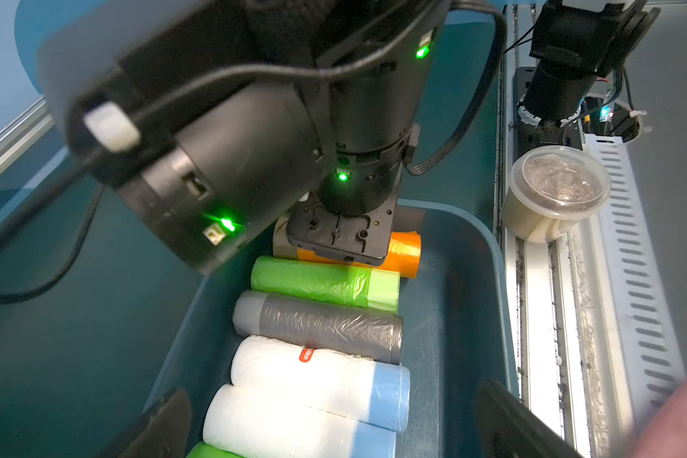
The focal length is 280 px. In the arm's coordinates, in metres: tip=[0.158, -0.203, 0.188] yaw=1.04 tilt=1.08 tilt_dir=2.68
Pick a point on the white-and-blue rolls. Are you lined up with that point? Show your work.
White-and-blue rolls: at (314, 378)
Spot straight below the gripper: (354, 414)
Error right in the picture ≈ -0.029 m
Error up in the picture ≈ 0.022 m
Picture right, in the arm's axes = (cos(yaw), sin(yaw)) = (cos(1.04), sin(1.04)) = (0.506, 0.862)
Picture up, in the arm's axes = (-sin(yaw), cos(yaw)) = (-0.862, 0.506)
Move = error right · picture right + error up · picture up = -0.029 · (0.506, 0.862) + 0.022 · (-0.862, 0.506) = (-0.034, -0.014) m
New position = tip + move = (0.158, -0.203) + (-0.034, -0.014) = (0.124, -0.217) m
Distance to move = √((-0.034)² + (-0.014)²) = 0.037 m
Lined up (within 0.02 m)? 0.037 ≥ 0.02, so no
